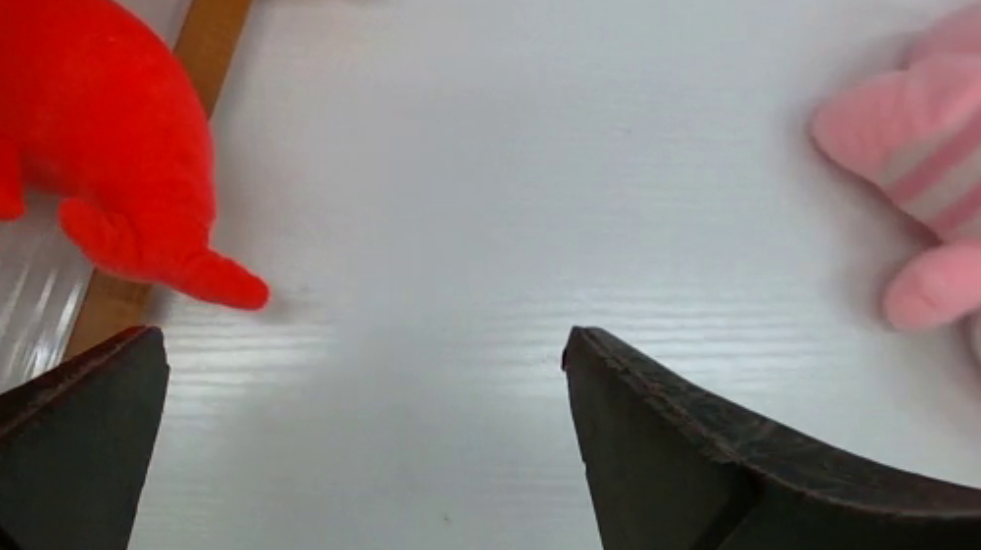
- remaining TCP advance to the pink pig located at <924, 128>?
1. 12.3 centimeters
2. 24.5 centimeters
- 1
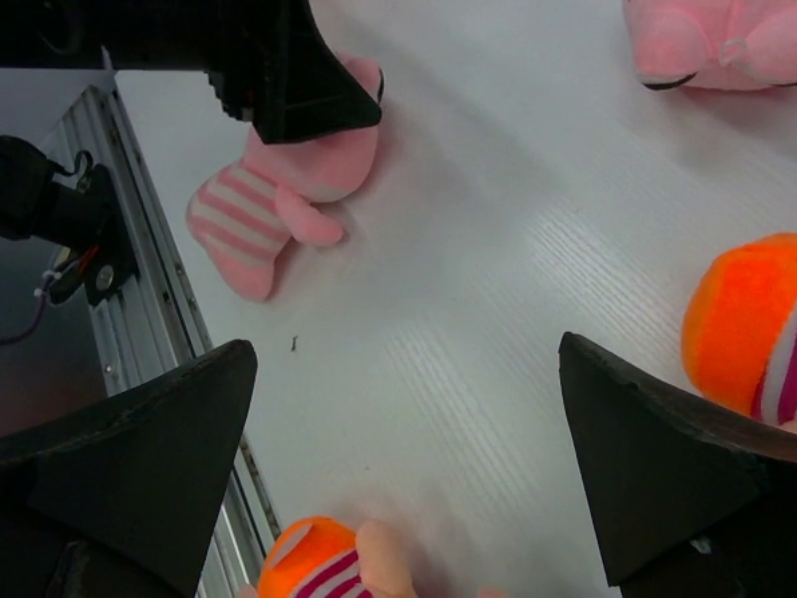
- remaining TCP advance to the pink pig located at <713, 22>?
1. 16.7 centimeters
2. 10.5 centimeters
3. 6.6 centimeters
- 1
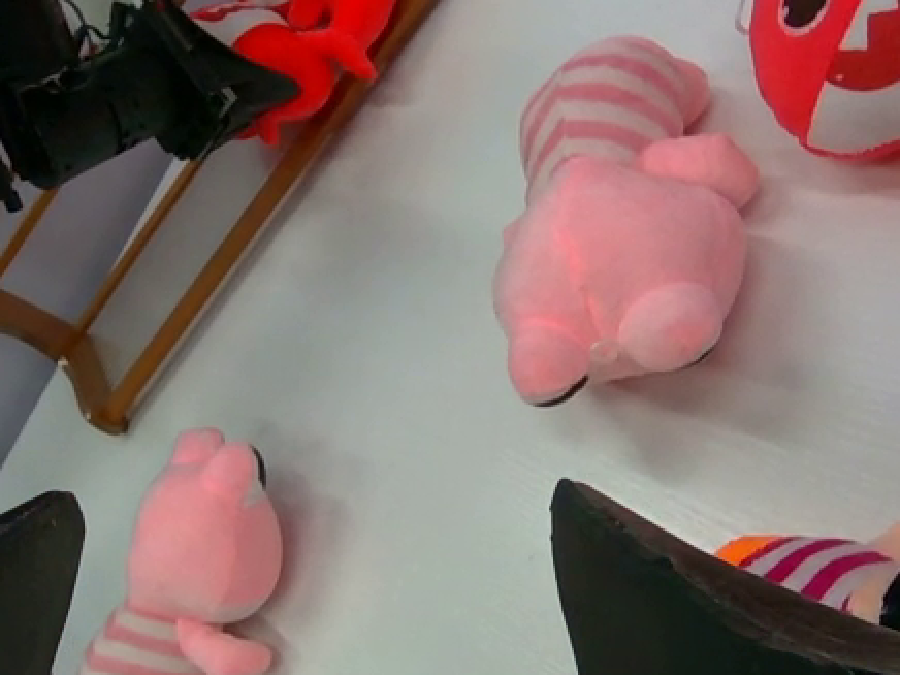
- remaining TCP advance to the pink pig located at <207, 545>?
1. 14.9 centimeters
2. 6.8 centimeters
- 1
